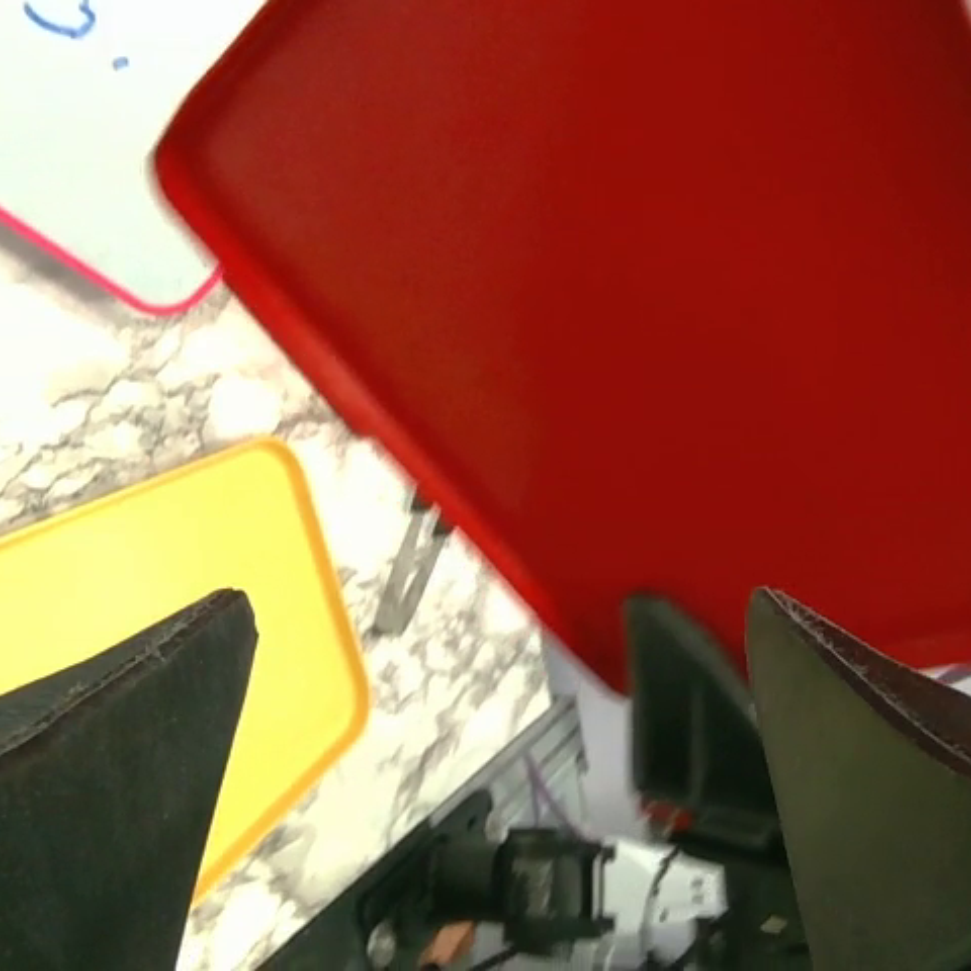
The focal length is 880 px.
Stitching this image onto the left end of a panorama, would the tray seen at (39,597) sit nearer the stitch line than the far edge?
No.
The red lid seen at (640,243) should sit in the middle of the final image. Trimming is not allowed, only adding canvas: which side, right or left?
Right.
